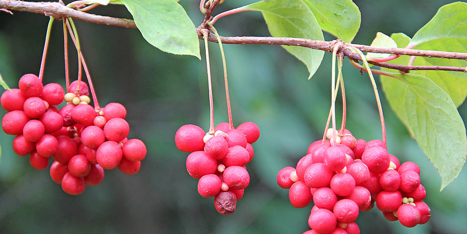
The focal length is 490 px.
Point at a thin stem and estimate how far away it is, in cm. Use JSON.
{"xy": [224, 77], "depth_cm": 18.2}
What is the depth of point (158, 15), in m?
0.168
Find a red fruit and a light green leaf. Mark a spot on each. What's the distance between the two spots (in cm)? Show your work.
Red fruit: at (317, 176), depth ~ 14.7 cm
Light green leaf: at (383, 43), depth ~ 19.8 cm
Difference in the image plane ~ 5.9 cm
Depth difference = 19.8 - 14.7 = 5.1 cm
Distance = sqrt(difference in the image plane**2 + depth difference**2) = sqrt(5.9**2 + 5.1**2) = 7.8 cm
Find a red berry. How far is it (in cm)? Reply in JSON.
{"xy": [190, 138], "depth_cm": 15.9}
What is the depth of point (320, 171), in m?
0.147
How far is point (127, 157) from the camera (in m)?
0.174
